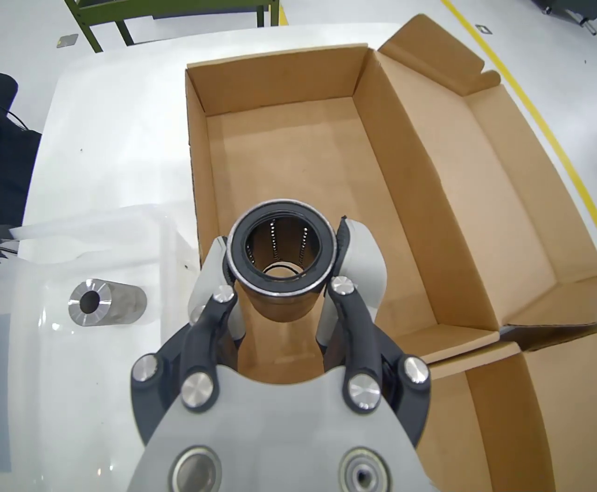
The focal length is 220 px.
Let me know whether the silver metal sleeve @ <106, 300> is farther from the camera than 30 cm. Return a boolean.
false
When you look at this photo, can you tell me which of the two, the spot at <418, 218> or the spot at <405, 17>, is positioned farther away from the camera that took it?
the spot at <405, 17>
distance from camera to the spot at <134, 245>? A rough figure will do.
19 cm
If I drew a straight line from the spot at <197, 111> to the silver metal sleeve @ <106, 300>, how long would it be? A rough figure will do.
21 cm
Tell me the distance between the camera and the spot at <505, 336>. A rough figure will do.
15 cm
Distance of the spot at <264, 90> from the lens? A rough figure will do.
27 cm
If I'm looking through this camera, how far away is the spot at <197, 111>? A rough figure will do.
25 cm
